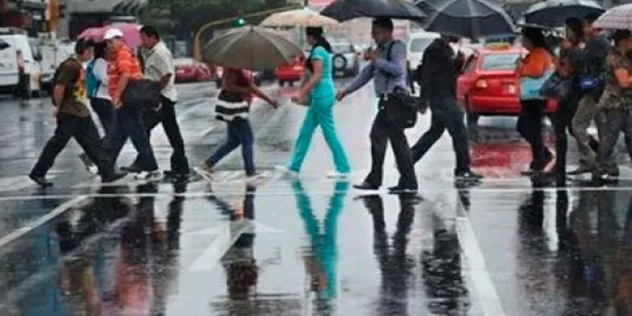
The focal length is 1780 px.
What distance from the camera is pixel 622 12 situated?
20213 mm

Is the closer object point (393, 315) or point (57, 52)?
point (393, 315)

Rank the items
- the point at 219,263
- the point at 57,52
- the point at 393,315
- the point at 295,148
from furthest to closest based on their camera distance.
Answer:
the point at 57,52
the point at 295,148
the point at 219,263
the point at 393,315

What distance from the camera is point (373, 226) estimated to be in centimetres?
1417

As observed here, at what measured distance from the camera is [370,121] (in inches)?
1204

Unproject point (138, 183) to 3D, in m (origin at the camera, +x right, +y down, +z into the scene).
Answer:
(-1.84, 0.26, 18.51)

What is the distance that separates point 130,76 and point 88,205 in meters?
2.45

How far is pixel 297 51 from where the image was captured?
1929 cm

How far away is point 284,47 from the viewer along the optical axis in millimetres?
19054

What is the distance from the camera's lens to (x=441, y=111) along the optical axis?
17847 mm

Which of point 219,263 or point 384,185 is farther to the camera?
point 384,185

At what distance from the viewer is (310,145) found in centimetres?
2335

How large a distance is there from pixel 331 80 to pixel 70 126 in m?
2.94

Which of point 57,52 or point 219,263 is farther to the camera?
point 57,52

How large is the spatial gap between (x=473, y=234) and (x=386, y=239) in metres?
0.71

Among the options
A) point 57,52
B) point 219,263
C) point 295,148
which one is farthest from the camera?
point 57,52

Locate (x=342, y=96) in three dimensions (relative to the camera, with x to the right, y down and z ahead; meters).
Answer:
(0.27, -0.61, 17.84)

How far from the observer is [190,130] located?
28.8 m

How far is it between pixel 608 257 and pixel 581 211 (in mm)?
2893

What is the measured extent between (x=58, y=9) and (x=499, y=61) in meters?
43.2

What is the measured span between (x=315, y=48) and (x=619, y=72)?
3274mm

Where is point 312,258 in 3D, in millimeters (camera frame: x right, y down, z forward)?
(-25, 693, 12328)

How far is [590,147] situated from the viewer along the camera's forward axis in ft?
60.8
